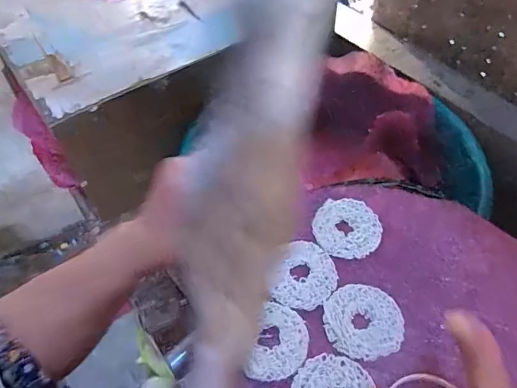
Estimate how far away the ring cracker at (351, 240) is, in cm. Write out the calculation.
Opposite edges: (312, 228), (382, 228)
Actual size ≈ 8.6 cm
Apparent size = 382 - 312 = 70 px
Focal length ≈ 420 px
Depth = focal length × actual size / apparent size = 420 × 8.6 / 70 = 51.6 cm
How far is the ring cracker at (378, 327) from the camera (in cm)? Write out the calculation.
Opposite edges: (322, 321), (404, 321)
Actual size ≈ 8.6 cm
Apparent size = 404 - 322 = 82 px
Depth = focal length × actual size / apparent size = 420 × 8.6 / 82 = 44.0 cm
